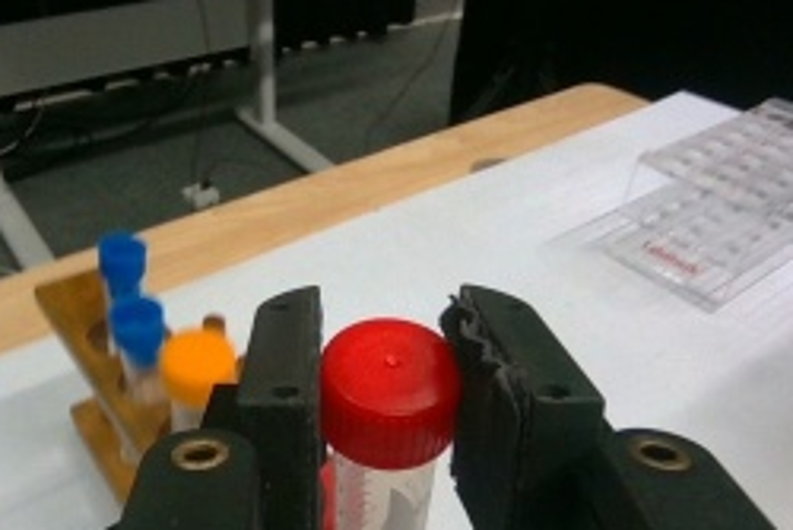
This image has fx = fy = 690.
Is the blue cap at pixel 134,312 narrow enough to be grasped by fingers that can open only to 3 cm? Write 1 for yes and 0 for no.
1
Where the blue cap at pixel 134,312 currently is, that's where the orange-capped tube at pixel 198,350 should go; what's the move in the camera's left/right, up/down and forward/back directions? In centimeters, please. Count right and up and forward as positive.
[-2.3, +1.1, +2.0]
